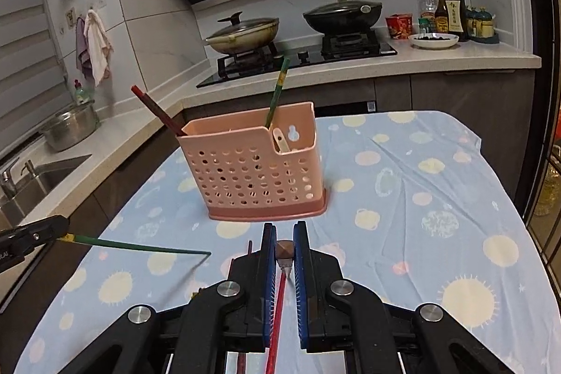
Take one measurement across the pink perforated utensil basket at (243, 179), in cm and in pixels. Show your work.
Physical size ≈ 15.9 cm
Opposite edges: (244, 111), (259, 220)
Size in the image = √((259 − 244)² + (220 − 111)²) = 110 px
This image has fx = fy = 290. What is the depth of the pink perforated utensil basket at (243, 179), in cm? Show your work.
Distance = focal length × physical size / size in the image = 290 × 15.9 / 110 = 41.9 cm
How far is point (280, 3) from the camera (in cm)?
128.3
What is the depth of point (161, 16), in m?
1.086
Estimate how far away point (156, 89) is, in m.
1.054
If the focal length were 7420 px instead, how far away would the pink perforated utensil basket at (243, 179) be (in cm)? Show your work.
Distance = focal length × physical size / size in the image = 7420 × 15.9 / 110 = 1072.5 cm
